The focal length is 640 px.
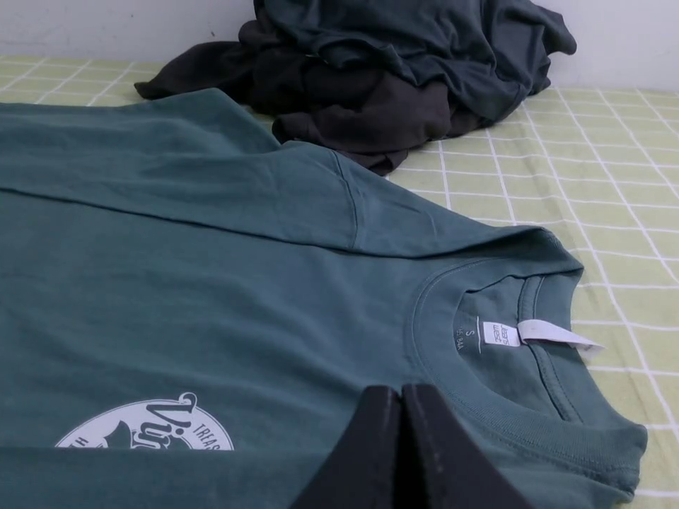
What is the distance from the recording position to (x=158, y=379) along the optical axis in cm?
32.5

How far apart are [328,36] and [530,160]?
0.671 feet

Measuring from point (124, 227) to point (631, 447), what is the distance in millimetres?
329

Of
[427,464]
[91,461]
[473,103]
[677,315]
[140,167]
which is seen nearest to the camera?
[427,464]

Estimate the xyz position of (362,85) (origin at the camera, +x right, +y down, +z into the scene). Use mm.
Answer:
(19, -142, 540)

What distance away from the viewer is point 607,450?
11.25 inches

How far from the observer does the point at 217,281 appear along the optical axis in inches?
15.53

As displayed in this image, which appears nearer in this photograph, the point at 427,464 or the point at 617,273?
the point at 427,464

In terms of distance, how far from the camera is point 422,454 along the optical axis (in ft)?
0.288

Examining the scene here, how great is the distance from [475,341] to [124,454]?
0.184 m

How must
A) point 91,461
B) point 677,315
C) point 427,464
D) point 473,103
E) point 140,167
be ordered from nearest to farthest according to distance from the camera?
point 427,464, point 91,461, point 677,315, point 140,167, point 473,103

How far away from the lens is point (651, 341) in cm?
35.5

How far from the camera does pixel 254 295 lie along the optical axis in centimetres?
38.1

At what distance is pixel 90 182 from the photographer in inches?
18.49

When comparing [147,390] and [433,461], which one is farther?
[147,390]

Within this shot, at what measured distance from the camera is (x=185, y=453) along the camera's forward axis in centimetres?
28.9

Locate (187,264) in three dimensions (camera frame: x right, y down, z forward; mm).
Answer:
(-94, 6, 407)

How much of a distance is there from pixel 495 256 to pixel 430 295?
0.206 ft

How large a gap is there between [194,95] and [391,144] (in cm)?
16.6

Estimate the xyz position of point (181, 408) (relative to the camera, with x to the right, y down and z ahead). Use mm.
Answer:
(-75, 74, 311)

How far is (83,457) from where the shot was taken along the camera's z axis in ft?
0.943

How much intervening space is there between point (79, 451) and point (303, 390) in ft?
0.337
